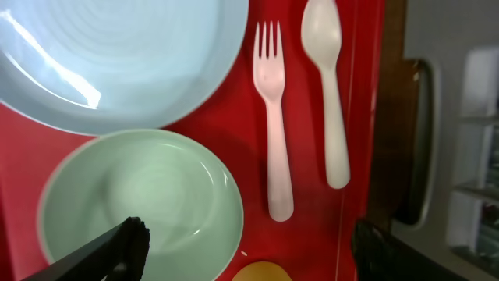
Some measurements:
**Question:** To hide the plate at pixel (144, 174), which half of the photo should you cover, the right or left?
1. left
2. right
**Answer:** 1.

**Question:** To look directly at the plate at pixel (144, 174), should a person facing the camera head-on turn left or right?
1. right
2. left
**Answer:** 1.

